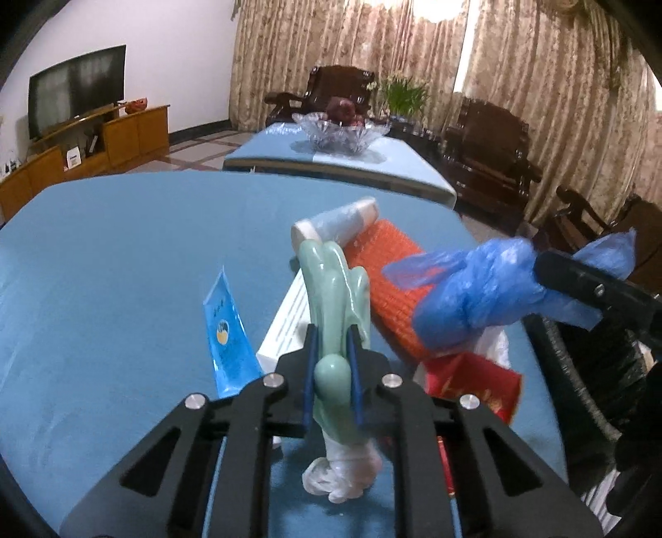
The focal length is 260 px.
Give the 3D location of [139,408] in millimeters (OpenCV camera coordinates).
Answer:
(-138, 98, 122)

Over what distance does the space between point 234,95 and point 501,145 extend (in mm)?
3490

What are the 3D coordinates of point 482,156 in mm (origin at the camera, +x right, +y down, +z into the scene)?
(1366, -1053, 1855)

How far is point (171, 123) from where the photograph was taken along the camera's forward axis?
7.532 ft

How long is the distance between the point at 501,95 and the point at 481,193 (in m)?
1.249

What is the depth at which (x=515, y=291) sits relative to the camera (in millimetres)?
96

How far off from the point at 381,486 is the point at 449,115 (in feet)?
9.165

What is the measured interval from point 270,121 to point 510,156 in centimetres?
227.4

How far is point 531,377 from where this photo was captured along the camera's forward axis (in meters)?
0.180

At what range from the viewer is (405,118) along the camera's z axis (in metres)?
1.806

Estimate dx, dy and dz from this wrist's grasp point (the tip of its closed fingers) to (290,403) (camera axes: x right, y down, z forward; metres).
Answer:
(-0.013, 0.006, -0.060)

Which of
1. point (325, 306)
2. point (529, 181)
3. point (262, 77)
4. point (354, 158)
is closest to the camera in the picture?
point (325, 306)

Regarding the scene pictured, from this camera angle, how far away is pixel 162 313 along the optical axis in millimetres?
189

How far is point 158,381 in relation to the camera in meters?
0.143

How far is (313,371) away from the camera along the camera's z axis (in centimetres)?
9.1

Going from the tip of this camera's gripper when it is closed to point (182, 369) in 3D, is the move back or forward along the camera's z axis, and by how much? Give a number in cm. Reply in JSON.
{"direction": "forward", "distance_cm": 2.5}

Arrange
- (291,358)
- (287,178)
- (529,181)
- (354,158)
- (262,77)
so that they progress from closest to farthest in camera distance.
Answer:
(291,358)
(287,178)
(354,158)
(529,181)
(262,77)

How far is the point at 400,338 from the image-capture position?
0.197m

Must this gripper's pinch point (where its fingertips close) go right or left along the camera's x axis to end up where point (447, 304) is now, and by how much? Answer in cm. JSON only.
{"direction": "right", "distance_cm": 5.7}

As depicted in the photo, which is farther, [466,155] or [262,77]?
[262,77]

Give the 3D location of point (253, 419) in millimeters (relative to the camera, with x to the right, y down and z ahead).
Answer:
(-22, 41, 60)

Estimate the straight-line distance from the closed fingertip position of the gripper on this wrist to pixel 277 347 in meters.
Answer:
0.043

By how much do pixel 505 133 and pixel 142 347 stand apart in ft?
8.922

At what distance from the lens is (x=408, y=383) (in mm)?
75

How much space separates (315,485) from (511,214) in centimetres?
210.6

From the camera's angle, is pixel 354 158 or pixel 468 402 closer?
pixel 468 402

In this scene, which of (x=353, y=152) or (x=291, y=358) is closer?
(x=291, y=358)
